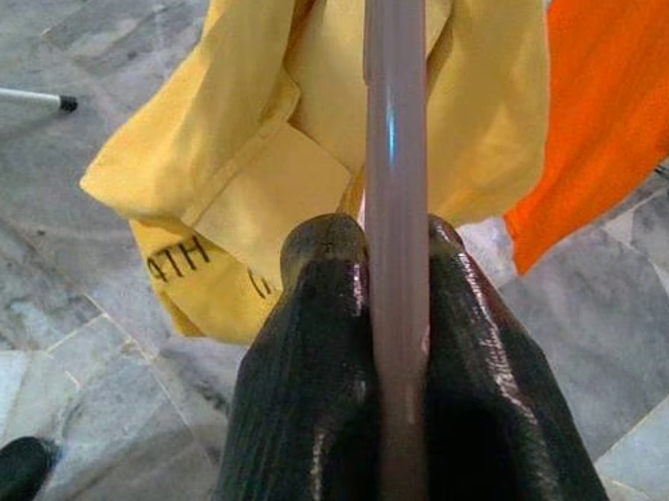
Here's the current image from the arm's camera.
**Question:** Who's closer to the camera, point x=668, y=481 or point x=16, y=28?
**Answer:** point x=668, y=481

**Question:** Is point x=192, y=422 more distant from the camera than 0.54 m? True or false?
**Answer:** True

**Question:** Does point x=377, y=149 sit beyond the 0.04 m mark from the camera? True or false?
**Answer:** True

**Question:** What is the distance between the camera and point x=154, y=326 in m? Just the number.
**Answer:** 0.832

